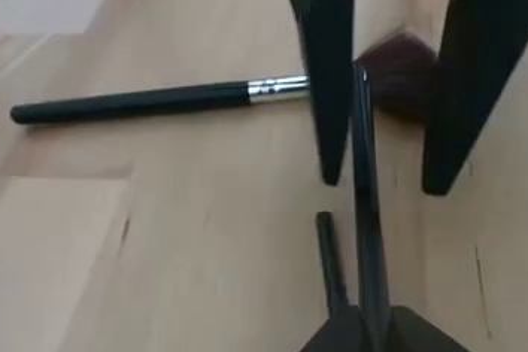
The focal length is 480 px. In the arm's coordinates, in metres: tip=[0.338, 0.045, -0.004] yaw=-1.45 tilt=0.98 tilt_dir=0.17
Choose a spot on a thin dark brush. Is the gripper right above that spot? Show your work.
Thin dark brush: pixel (369, 242)
Spot straight below the gripper: (376, 344)
Error right in the image ≈ -0.001 m
Error up in the image ≈ 0.026 m
Image right, in the arm's axes = (cos(yaw), sin(yaw)) = (cos(-1.45), sin(-1.45)) = (0.121, -0.993)
Image up, in the arm's axes = (-sin(yaw), cos(yaw)) = (0.993, 0.121)
Move = error right × image right + error up × image up = -0.001 × (0.121, -0.993) + 0.026 × (0.993, 0.121) = (0.026, 0.004) m
Target = tip + move = (0.338, 0.045) + (0.026, 0.004) = (0.364, 0.049) m
Length of the move = √(0.026² + 0.004²) = 0.026 m
Lined up (within 0.02 m)? 0.026 ≥ 0.02, so no
